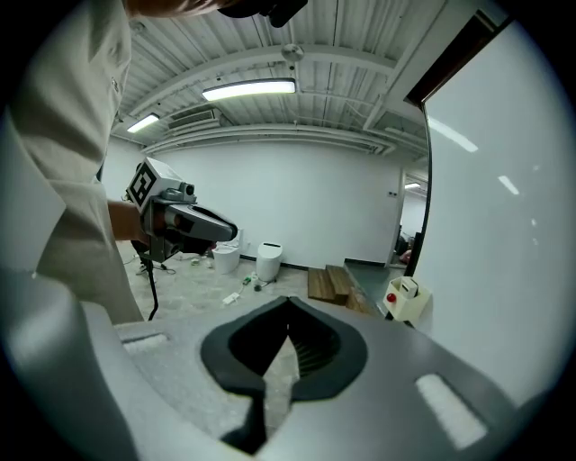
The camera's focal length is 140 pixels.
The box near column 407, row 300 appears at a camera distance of 295 millimetres.
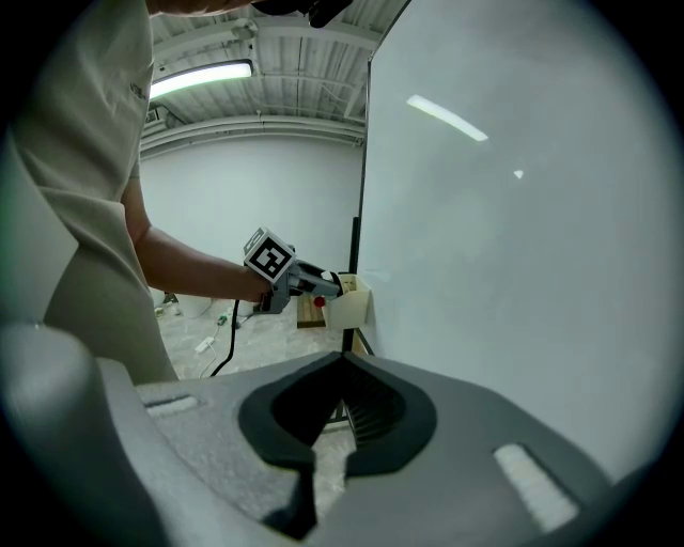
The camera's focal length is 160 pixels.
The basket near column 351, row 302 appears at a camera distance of 364 millimetres.
